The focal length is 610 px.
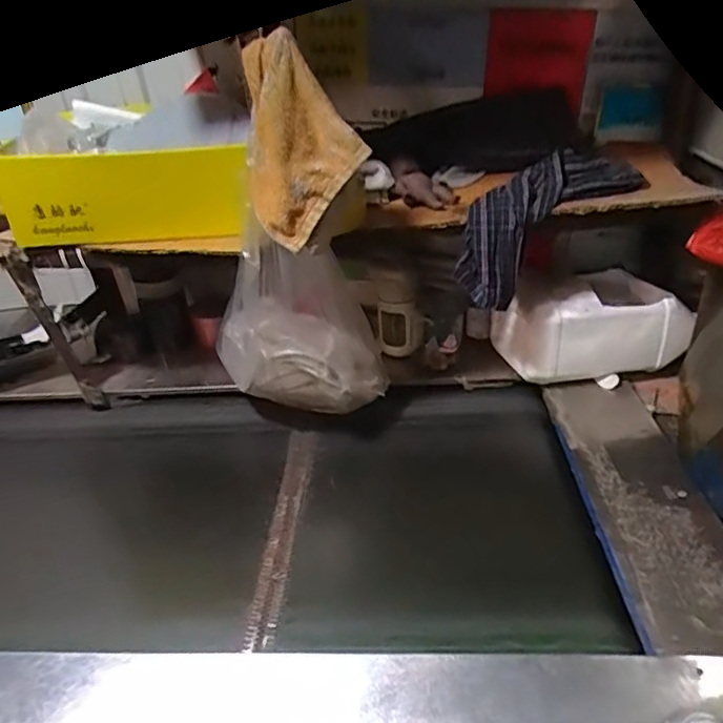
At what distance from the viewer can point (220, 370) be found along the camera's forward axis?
998mm

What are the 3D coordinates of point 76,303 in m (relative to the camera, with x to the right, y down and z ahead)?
(-0.478, -0.098, 1.024)

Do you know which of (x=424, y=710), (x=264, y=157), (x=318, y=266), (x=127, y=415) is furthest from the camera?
(x=127, y=415)

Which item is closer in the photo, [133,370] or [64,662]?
[64,662]

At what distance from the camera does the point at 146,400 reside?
3.247 ft

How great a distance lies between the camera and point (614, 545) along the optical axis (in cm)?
65.6

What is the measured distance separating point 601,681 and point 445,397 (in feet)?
1.645

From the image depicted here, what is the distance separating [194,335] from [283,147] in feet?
1.607

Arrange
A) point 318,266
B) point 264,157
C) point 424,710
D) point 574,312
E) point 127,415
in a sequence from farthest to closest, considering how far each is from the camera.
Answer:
1. point 127,415
2. point 574,312
3. point 318,266
4. point 264,157
5. point 424,710

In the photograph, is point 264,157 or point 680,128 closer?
point 264,157

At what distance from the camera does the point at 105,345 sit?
112.5 cm

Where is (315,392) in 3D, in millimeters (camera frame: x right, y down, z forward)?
(-62, 42, 835)

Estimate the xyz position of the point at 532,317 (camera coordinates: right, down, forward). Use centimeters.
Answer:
(25.4, -6.5, 91.0)

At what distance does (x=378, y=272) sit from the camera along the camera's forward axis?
1.015m

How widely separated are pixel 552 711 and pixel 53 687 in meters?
0.424

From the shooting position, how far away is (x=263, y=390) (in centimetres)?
87.2

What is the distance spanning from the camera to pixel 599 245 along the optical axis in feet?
3.562

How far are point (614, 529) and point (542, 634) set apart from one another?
0.159 m

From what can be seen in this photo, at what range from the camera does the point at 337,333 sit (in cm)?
84.4

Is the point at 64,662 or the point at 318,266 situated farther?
the point at 318,266

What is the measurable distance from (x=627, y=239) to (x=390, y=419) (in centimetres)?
54.2

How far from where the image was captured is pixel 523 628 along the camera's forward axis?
593 mm

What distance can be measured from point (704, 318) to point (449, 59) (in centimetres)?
59.3
